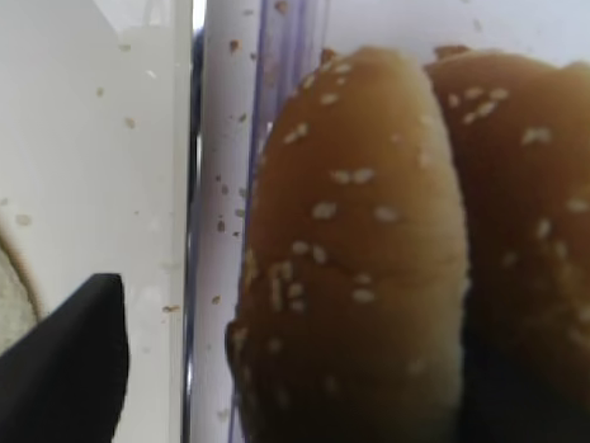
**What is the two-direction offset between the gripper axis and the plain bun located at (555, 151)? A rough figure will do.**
Move 45 millimetres to the right and 40 millimetres up to align with the plain bun located at (555, 151).

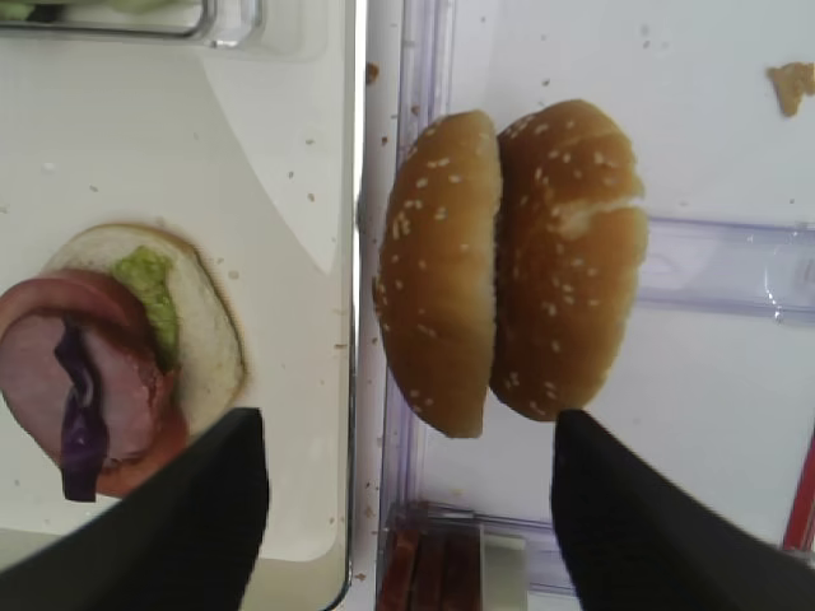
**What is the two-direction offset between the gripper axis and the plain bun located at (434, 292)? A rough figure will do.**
Move 6 millimetres to the right and 20 millimetres up to align with the plain bun located at (434, 292).

